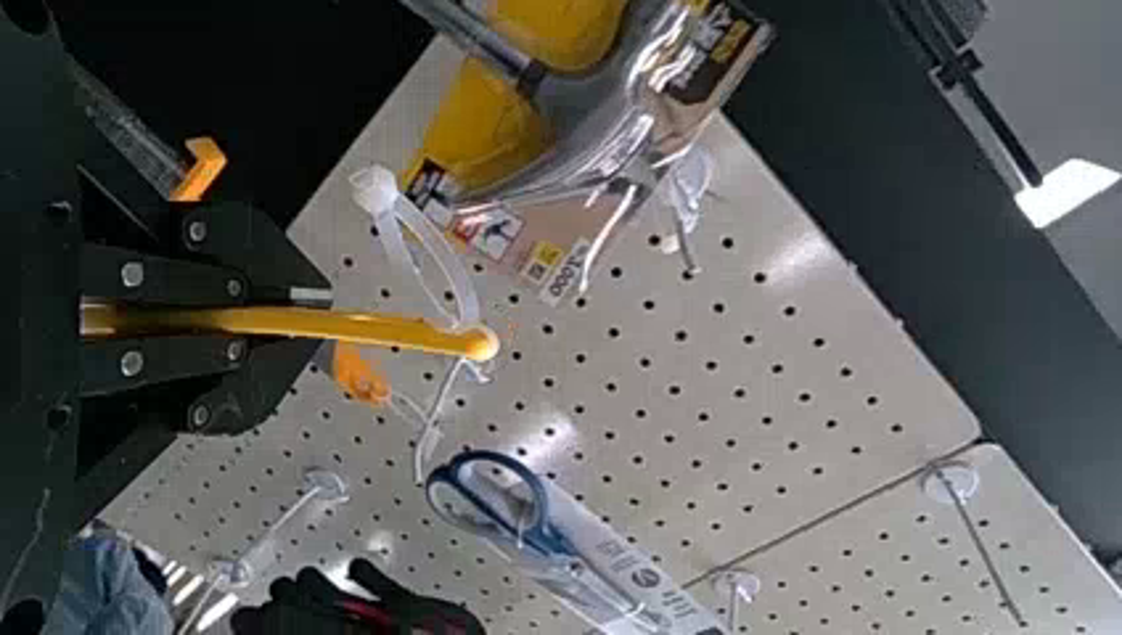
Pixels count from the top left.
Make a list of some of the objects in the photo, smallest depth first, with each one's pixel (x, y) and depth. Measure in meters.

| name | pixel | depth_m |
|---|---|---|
| yellow packaged tool | [485, 130] | 0.233 |
| orange plastic clip | [350, 371] | 0.303 |
| blue handled scissors | [459, 490] | 0.319 |
| metal pegboard hook | [953, 485] | 0.378 |
| metal pegboard hook | [736, 586] | 0.447 |
| metal pegboard hook | [321, 482] | 0.448 |

